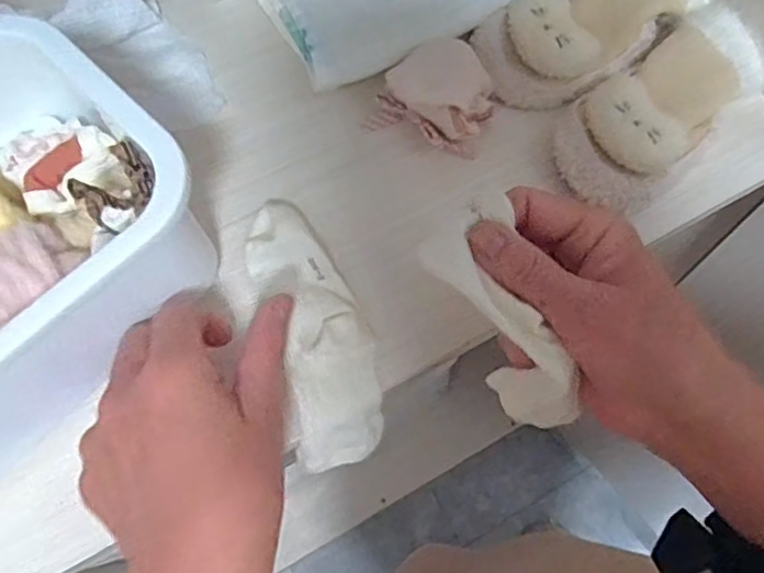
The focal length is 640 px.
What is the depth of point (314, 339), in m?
0.34
